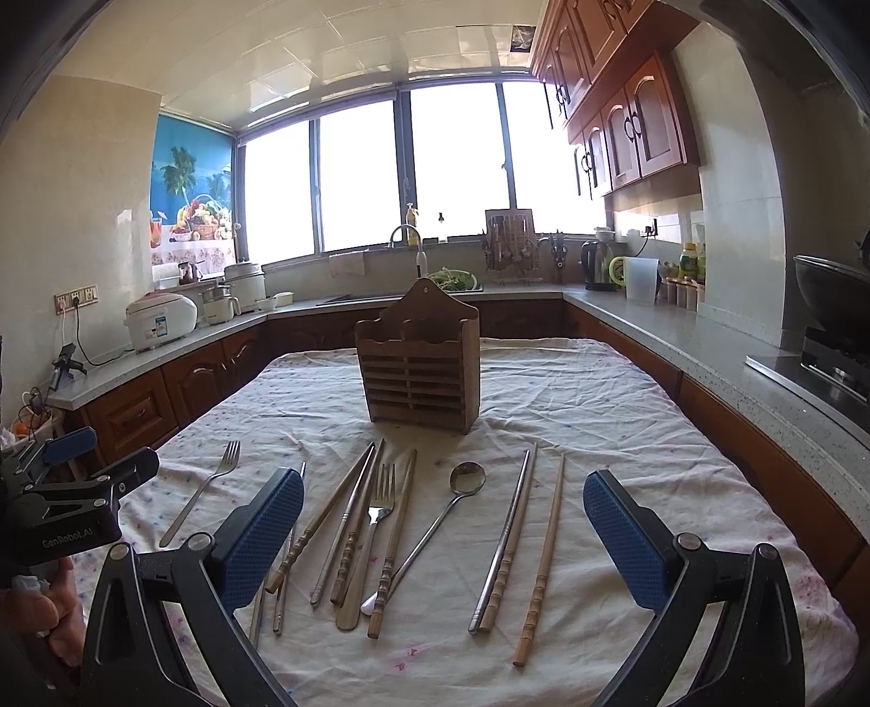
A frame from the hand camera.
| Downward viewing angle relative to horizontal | 16° |
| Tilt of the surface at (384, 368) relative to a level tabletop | 89° |
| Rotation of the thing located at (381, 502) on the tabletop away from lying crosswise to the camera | 87° |
